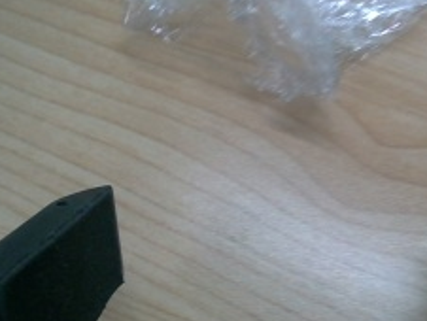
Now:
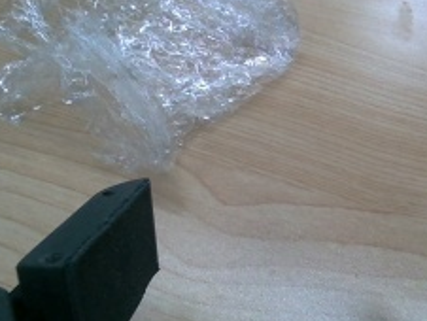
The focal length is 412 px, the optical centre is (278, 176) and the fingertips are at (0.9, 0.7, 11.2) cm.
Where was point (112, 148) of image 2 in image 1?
[266, 74]
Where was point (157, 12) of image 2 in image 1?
out of view
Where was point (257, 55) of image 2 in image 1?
out of view
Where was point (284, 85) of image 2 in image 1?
out of view
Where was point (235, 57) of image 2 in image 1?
out of view
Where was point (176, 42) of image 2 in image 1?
out of view
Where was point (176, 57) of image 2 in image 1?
out of view
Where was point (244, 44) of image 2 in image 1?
out of view
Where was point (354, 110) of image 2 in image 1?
out of view
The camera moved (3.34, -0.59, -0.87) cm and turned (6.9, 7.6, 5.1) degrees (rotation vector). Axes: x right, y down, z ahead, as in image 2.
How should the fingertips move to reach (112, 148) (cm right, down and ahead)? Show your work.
In image 1: (266, 74)
Lens distortion: small
Without the rotation = (266, 74) rotated by (-6.9, -7.6, -5.1) degrees = (205, 128)
Disparity in x = 205 - 112 = 93 px
Pixels from centre = 205 - 278 = -73 px
Depth = (focal length × move right - pixels from centre × move ahead) / disparity = (412 × 3.34 - (-73) × (-0.87)) / 93 = (1376.08 - 63.51) / 93 = 1312.57 / 93 = 14.1 cm
Right of the camera = (x - centre x) × depth / focal length = (112 - 278) × 14.1 / 412 = -5.7 cm
Down from the camera = (y - centre y) × depth / focal length = (148 - 176) × 14.1 / 412 = -1.0 cm
Offset = (right, down, depth) - fingertips = (-5.7, -1.0, 14.1) - (0.9, 0.7, 11.2) = (-6.6, -1.7, 2.9) cm
Between the fingers? no
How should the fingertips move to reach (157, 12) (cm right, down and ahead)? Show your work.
In image 1: out of view, so can't triangulate
Estimated depth ≈ 17.6 cm
Right of the camera = (x - centre x) × depth / focal length = (157 - 278) × 17.6 / 412 = -5.2 cm
Down from the camera = (y - centre y) × depth / focal length = (12 - 176) × 17.6 / 412 = -7.0 cm
Offset = (right, down, depth) - fingertips = (-5.2, -7.0, 17.6) - (0.9, 0.7, 11.2) = (-6.1, -7.7, 6.4) cm
Between the fingers? no
